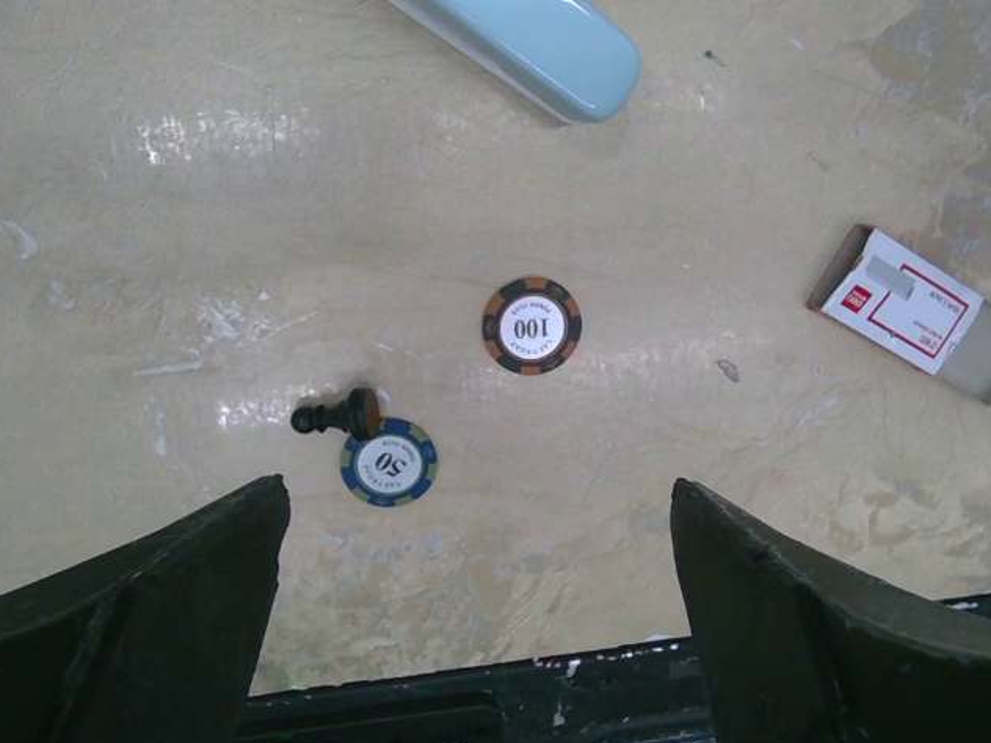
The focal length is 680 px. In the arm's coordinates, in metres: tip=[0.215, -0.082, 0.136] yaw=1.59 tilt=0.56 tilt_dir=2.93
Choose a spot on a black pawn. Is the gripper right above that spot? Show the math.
Black pawn: at (355, 416)
Where the gripper would land: (447, 350)
Gap right in the image ≈ -0.036 m
Gap up in the image ≈ -0.020 m
Image right, in the arm's axes = (cos(yaw), sin(yaw)) = (cos(1.59), sin(1.59)) = (-0.019, 1.000)
Image up, in the arm's axes = (-sin(yaw), cos(yaw)) = (-1.000, -0.019)
Move = gap right × image right + gap up × image up = -0.036 × (-0.019, 1.000) + (-0.020) × (-1.000, -0.019) = (0.021, -0.036) m
Target = tip + move = (0.215, -0.082) + (0.021, -0.036) = (0.236, -0.118) m
Distance to move = √(0.021² + (-0.036)²) = 0.042 m
Lined up (within 0.02 m)? 0.042 ≥ 0.02, so no
